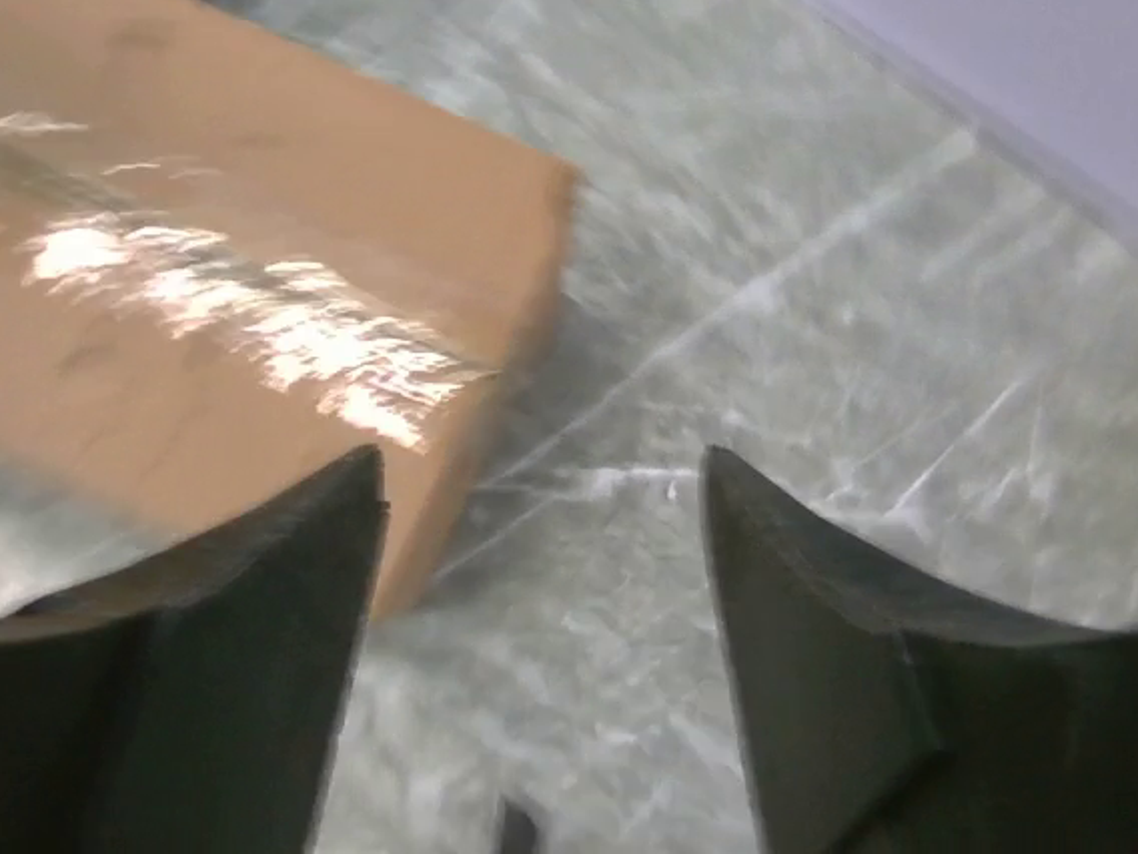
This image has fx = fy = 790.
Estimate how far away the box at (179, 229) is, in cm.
25.6
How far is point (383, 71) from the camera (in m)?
0.386
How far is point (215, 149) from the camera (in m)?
0.254
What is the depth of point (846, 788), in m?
0.074
